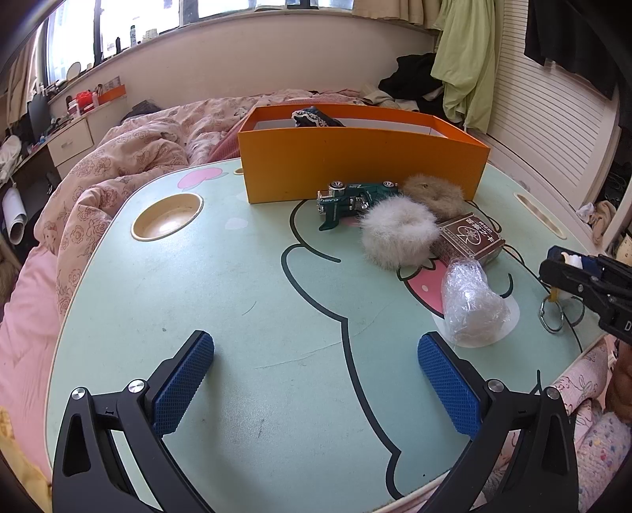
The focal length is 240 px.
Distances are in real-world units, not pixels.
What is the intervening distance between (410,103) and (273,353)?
1.338 meters

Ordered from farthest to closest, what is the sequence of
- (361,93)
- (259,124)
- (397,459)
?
1. (361,93)
2. (259,124)
3. (397,459)

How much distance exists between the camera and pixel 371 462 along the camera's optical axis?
0.074 metres

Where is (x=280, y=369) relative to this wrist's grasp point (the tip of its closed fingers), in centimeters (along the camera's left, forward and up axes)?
(1.6, -2.5, -1.5)

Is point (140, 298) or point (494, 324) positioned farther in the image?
point (140, 298)

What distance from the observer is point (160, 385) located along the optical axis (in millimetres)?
64

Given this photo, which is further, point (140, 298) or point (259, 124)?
point (259, 124)

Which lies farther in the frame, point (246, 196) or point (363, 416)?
point (246, 196)

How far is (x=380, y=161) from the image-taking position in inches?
7.27

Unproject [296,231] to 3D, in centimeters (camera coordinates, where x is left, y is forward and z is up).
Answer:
(1.4, 17.9, 2.5)

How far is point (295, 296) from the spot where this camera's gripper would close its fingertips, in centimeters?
2.1

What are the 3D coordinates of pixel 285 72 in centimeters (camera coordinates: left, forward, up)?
(16.0, 101.7, 105.5)

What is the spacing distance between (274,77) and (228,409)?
145.5cm

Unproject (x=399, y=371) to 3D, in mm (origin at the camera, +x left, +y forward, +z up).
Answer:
(-41, 104, -52)

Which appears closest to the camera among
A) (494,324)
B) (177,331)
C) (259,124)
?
(494,324)

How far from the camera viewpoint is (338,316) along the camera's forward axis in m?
0.127

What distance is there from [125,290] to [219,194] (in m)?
0.130

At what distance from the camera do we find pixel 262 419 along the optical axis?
8.8 cm

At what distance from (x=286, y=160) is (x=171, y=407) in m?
0.178

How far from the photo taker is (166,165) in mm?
430

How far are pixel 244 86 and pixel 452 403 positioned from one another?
1489 millimetres

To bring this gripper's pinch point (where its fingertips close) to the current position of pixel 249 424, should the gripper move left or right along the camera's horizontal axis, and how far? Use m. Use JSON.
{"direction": "left", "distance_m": 0.028}

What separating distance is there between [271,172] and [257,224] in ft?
0.147

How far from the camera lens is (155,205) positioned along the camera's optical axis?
0.217 m

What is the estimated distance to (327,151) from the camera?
0.576 ft

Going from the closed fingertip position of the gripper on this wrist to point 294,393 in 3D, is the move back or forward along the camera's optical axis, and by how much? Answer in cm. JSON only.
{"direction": "back", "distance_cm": 3.3}

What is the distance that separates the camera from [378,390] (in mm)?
98
